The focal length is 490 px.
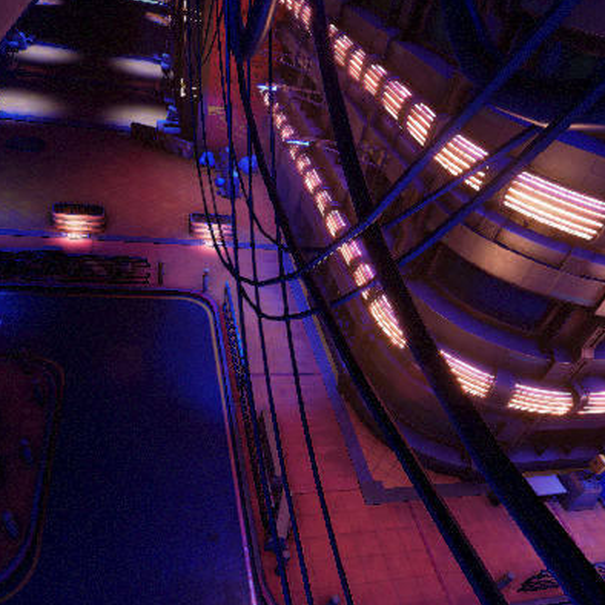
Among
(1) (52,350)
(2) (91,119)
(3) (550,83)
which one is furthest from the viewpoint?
(2) (91,119)

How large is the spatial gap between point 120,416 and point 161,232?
37.5 ft

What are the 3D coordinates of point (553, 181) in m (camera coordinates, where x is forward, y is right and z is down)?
(10.61, 4.99, -2.30)

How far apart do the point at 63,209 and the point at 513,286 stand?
19.1m

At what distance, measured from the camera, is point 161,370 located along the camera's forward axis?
56.1ft

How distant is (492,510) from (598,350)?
227 inches

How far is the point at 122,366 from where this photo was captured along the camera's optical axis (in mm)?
16858

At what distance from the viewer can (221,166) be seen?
31.0m

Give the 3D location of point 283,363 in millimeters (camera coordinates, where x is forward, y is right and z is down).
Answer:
(18475, -775, 2397)

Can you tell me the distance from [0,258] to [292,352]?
1909 cm

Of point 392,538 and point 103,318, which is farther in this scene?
point 103,318

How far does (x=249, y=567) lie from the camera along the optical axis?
1206 centimetres

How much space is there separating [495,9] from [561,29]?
1.44m

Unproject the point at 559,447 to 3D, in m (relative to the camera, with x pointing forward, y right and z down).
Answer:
(16.85, 8.80, 5.09)

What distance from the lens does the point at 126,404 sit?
51.0ft

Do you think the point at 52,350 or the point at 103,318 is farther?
the point at 103,318

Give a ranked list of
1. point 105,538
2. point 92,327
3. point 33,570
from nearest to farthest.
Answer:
point 33,570 < point 105,538 < point 92,327

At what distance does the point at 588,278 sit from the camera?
37.5 feet

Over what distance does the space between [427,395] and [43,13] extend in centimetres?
5754

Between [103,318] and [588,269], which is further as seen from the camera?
[103,318]

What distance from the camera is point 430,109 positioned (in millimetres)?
13174

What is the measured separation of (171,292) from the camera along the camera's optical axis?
20.7 meters

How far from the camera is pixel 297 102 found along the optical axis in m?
26.0
